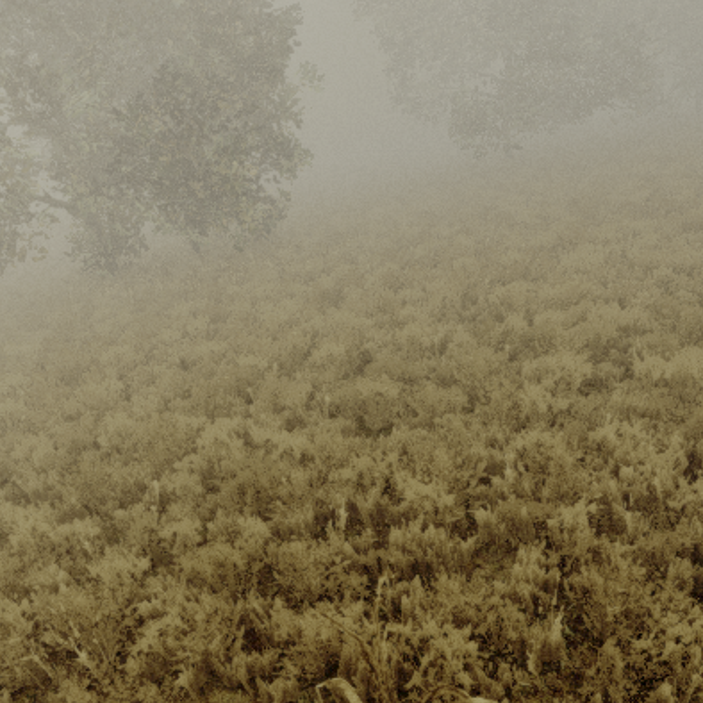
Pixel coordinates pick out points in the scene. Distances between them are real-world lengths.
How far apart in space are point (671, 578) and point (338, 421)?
404 centimetres

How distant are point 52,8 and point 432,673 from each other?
18785 millimetres

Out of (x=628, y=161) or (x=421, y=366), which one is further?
(x=628, y=161)

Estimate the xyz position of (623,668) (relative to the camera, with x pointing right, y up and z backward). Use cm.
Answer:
(166, -197, -356)

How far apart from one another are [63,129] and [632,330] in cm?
1751

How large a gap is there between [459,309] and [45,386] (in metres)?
7.61

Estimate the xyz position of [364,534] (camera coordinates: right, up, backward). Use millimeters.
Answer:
(100, -1652, -4999)

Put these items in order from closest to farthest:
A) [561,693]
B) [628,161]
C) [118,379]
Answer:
1. [561,693]
2. [118,379]
3. [628,161]

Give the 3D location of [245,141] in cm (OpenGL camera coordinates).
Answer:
(-314, 587, -1678)

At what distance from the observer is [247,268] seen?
52.8 feet

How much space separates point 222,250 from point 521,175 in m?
14.7

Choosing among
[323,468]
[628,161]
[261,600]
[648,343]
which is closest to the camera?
[261,600]

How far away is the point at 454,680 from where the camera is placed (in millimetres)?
3847

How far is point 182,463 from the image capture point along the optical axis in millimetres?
6559

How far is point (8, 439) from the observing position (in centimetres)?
788

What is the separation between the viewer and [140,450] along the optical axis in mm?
6947

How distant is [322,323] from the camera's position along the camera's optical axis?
36.6 ft

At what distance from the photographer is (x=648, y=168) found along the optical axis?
22.7 m

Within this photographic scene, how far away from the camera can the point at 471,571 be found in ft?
16.1

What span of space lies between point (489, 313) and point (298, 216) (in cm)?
1751

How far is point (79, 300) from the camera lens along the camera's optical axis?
16.5m

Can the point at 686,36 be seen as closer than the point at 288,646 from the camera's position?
No

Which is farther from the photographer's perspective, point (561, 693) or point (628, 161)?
point (628, 161)
